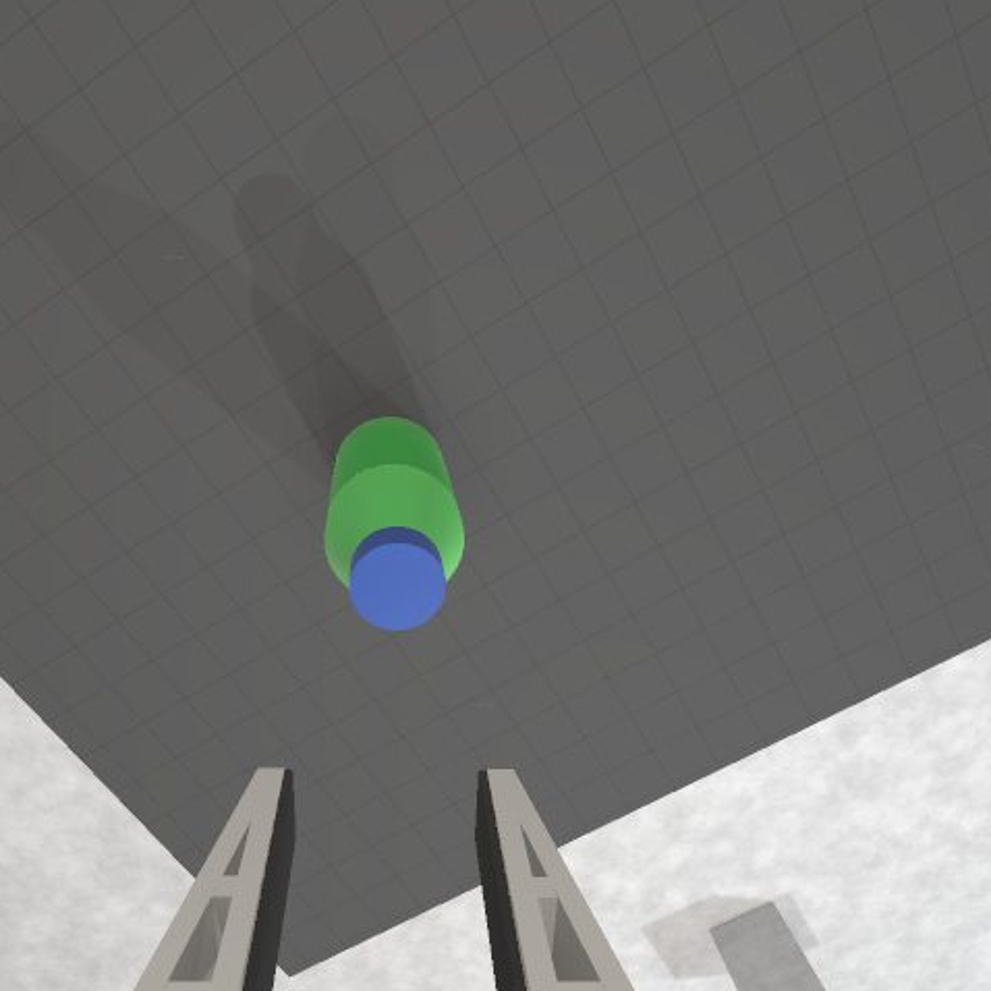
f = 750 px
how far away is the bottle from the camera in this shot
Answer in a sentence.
It's about 240 mm away.
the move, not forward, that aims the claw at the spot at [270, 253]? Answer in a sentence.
The offset is 48 mm to the left and 78 mm up.
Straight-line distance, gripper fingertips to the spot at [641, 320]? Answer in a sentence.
That's about 256 mm.
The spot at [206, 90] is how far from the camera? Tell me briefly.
Maybe 283 mm.
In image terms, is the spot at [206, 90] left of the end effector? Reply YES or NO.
YES
